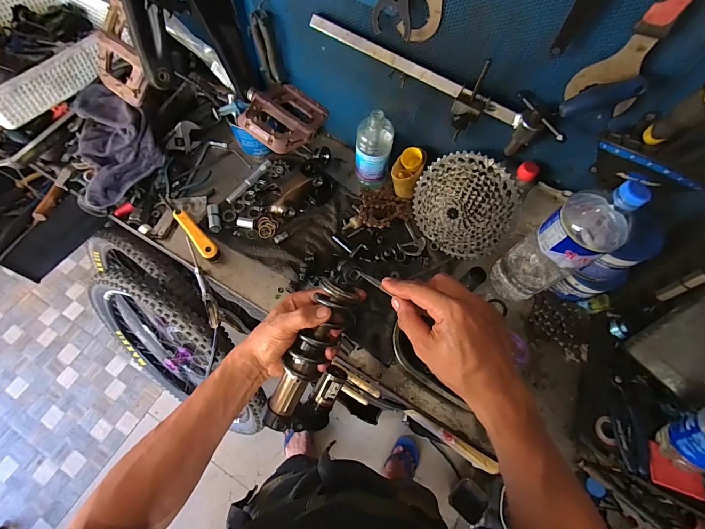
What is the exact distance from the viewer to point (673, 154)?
0.406 meters

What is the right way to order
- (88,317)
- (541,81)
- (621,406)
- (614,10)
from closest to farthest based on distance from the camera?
1. (614,10)
2. (541,81)
3. (621,406)
4. (88,317)

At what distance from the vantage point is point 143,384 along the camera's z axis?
134.9 centimetres

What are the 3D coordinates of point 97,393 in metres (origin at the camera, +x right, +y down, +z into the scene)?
(-1.023, 0.519, 1.338)

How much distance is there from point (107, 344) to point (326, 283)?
1469 millimetres

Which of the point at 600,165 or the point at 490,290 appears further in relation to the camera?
the point at 490,290

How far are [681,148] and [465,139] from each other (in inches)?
11.48

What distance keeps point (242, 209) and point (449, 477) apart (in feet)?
3.967

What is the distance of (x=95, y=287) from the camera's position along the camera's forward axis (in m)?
0.988

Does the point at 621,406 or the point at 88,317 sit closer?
the point at 621,406

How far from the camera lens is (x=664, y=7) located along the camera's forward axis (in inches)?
13.22

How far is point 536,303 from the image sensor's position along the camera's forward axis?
2.141ft

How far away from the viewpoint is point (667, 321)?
0.530 meters

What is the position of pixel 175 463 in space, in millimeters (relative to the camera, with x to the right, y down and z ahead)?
(-188, 211, 354)

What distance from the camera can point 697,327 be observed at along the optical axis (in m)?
0.498

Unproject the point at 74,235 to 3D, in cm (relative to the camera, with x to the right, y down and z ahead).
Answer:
(-74.3, -7.6, 89.1)

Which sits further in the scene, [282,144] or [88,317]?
[88,317]

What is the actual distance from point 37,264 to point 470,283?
1.052 metres

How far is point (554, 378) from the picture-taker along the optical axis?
59.7 centimetres

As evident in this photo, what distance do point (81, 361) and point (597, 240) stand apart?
1.781 meters

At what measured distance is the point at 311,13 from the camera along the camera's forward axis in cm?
55.0

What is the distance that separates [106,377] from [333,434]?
0.945 m

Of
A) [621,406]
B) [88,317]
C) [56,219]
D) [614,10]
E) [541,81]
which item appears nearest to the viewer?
[614,10]
